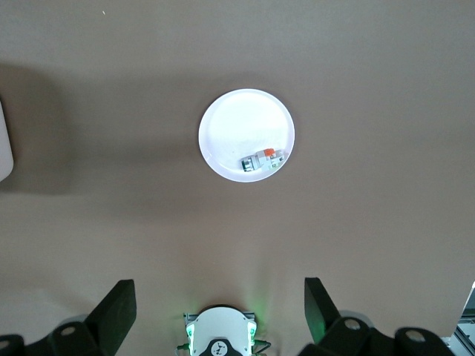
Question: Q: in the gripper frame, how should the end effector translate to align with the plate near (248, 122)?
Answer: 1.3 in right and 4.9 in up to line up with the plate near (248, 122).

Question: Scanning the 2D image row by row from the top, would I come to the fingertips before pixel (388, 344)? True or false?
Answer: True.

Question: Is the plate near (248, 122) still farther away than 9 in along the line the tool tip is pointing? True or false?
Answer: True

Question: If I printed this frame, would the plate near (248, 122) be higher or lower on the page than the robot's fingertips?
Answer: The plate near (248, 122) is higher in the frame.

